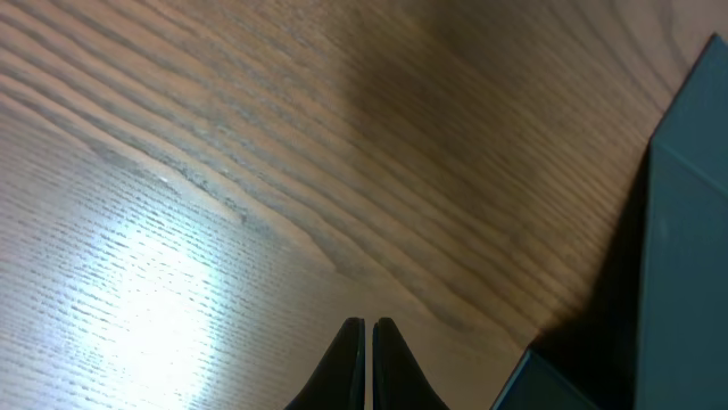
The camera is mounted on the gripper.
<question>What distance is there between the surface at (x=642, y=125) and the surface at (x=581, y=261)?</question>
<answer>about 10 centimeters</answer>
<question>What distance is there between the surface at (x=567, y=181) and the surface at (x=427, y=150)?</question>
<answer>about 10 centimeters</answer>
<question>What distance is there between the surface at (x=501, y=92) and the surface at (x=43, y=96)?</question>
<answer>about 24 centimeters</answer>
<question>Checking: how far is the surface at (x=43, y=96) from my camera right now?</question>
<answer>about 17 centimeters</answer>
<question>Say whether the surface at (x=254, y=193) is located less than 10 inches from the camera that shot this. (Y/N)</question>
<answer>Y</answer>
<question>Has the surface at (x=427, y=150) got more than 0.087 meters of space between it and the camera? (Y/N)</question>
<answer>Y</answer>
